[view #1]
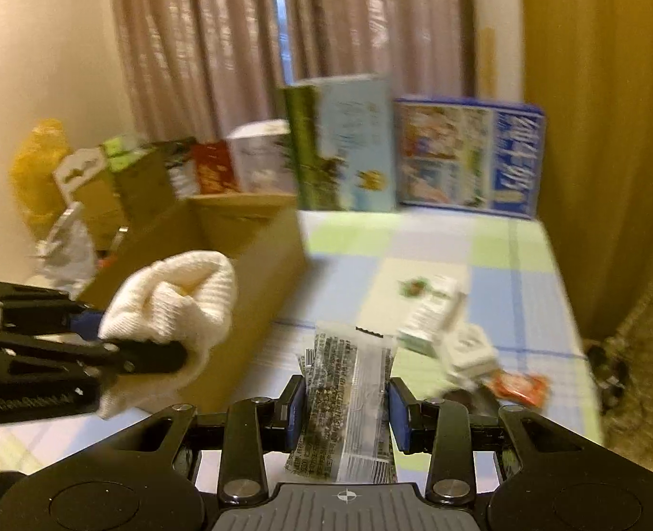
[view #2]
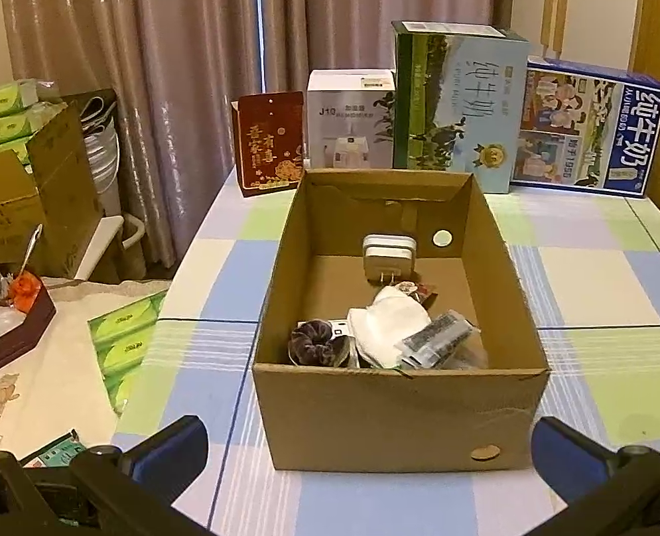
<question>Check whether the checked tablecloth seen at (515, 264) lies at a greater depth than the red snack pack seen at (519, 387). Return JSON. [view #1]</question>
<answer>{"estimate": true}</answer>
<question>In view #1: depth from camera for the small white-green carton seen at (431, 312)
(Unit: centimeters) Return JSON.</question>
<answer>{"estimate_cm": 43.0}</answer>
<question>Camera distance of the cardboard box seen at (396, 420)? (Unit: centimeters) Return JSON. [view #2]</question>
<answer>{"estimate_cm": 35.2}</answer>
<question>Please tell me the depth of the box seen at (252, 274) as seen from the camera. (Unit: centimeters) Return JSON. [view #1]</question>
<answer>{"estimate_cm": 42.4}</answer>
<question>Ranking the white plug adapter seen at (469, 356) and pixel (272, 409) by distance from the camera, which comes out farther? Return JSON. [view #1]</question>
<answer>{"estimate": "white plug adapter seen at (469, 356)"}</answer>
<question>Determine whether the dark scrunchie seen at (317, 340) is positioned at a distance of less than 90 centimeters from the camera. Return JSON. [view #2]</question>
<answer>{"estimate": true}</answer>
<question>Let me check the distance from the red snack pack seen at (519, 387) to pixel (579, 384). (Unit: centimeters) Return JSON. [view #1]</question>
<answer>{"estimate_cm": 9.2}</answer>
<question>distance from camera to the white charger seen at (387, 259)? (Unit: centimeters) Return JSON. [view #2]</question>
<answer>{"estimate_cm": 58.2}</answer>
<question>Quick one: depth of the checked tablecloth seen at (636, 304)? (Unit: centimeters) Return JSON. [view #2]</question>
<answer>{"estimate_cm": 56.7}</answer>
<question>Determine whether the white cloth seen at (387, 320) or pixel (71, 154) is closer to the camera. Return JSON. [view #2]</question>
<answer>{"estimate": "white cloth seen at (387, 320)"}</answer>
